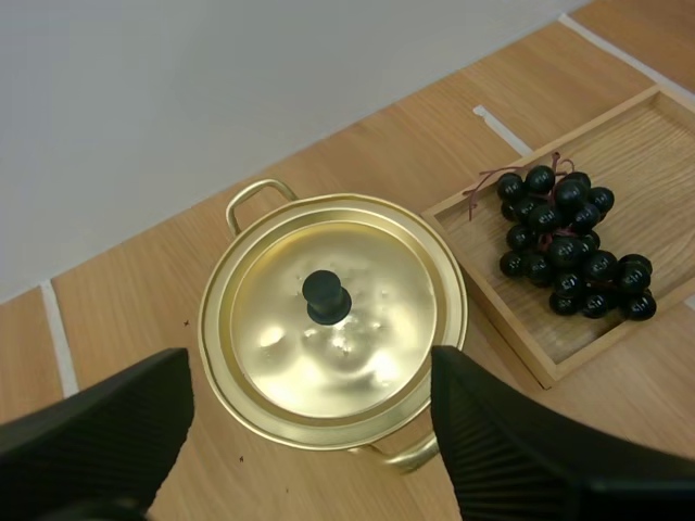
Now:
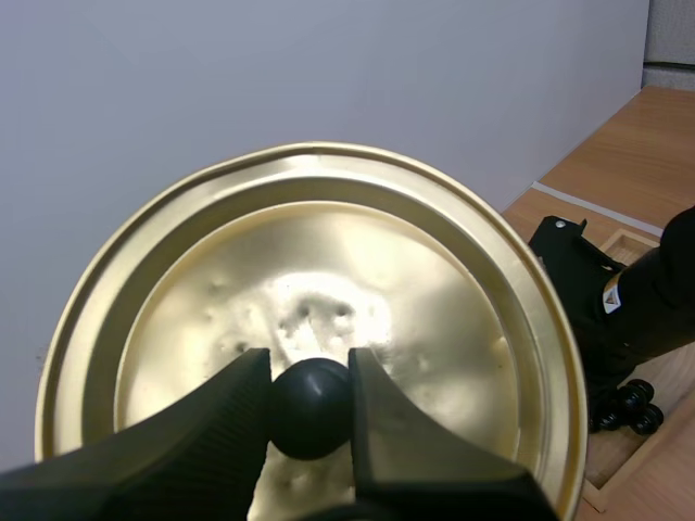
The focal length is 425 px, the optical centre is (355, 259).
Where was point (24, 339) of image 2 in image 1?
out of view
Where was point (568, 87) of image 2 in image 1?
out of view
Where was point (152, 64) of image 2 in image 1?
out of view
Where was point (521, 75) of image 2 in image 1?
out of view
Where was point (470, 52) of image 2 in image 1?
out of view
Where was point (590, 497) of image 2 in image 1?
[543, 371]
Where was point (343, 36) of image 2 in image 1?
out of view
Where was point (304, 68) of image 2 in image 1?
out of view
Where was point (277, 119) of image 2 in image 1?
out of view
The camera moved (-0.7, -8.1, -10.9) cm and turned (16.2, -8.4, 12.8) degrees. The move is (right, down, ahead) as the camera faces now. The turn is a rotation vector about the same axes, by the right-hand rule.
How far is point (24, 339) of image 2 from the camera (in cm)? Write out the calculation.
In image 1: out of view, so can't triangulate
Estimated depth ~ 32.5 cm
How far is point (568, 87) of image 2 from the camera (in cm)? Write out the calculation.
In image 1: out of view, so can't triangulate
Estimated depth ~ 56.0 cm
